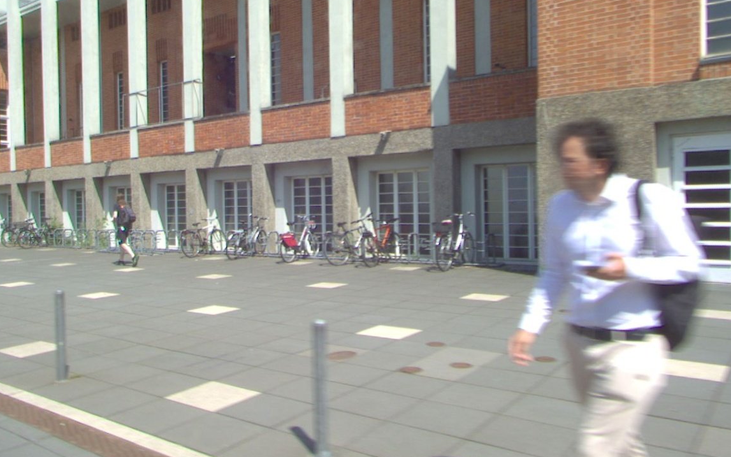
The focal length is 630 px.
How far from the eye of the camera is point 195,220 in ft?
64.9

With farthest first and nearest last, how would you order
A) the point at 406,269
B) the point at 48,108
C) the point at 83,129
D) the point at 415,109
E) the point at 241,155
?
the point at 83,129 → the point at 48,108 → the point at 241,155 → the point at 415,109 → the point at 406,269

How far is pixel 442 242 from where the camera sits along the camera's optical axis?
1278 centimetres

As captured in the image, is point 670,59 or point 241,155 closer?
point 670,59

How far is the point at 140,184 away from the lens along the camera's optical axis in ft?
70.2

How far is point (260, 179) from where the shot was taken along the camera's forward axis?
18198 mm

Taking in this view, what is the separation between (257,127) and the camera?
1816 centimetres

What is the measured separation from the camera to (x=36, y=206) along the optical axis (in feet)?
86.8

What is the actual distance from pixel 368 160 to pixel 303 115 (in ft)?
7.41

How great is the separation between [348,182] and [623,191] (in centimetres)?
1410

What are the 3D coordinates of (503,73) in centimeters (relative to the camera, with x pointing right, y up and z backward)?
(354, 391, -1685)

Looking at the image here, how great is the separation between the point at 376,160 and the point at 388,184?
2.43 ft

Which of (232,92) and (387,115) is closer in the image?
(387,115)

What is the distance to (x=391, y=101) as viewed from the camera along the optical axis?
51.6 ft

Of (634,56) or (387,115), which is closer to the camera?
(634,56)

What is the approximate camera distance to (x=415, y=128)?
50.4 ft

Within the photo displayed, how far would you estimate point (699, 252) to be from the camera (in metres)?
2.57

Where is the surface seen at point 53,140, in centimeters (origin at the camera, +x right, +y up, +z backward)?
(-1290, 351, -2449)

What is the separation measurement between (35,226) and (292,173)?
11.2m

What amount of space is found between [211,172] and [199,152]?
79cm

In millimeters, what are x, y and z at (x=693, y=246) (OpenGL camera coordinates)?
(1231, -62, -2550)

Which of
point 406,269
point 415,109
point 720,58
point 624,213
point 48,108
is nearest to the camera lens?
point 624,213

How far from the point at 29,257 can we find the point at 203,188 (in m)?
5.68
